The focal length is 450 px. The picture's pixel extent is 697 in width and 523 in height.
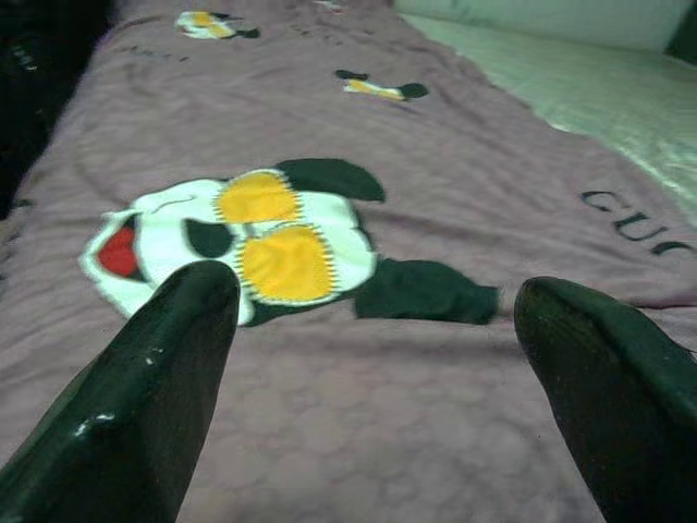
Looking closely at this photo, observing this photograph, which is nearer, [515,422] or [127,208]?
[515,422]

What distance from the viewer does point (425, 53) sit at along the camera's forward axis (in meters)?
0.854

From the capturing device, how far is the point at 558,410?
8.4 centimetres

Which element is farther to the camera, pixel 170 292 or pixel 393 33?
pixel 393 33

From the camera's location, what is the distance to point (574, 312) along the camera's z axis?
0.255 feet

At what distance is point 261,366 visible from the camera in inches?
8.16

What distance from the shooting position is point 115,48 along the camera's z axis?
62.2cm

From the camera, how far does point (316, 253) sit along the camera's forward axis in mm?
306

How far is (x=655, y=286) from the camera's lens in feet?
1.062

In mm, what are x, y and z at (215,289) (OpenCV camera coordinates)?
(-27, 6, 87)

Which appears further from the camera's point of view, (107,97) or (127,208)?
(107,97)

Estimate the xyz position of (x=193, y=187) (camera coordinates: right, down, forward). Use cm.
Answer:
(-12.6, -5.7, 35.3)

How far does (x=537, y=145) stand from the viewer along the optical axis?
0.554 m

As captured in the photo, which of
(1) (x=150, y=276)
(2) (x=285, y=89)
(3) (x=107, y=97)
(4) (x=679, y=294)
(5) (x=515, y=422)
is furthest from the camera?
(2) (x=285, y=89)

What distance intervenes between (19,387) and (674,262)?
453mm

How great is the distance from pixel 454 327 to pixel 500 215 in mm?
187

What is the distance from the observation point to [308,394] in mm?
197

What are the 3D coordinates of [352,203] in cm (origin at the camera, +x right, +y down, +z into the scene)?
(0.0, -4.5, 35.4)

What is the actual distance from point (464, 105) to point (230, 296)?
626 mm

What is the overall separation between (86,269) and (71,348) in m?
0.067

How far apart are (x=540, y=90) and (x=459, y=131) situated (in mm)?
465

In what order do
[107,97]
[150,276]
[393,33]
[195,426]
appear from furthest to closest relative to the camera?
[393,33] → [107,97] → [150,276] → [195,426]

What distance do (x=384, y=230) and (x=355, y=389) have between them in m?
0.162
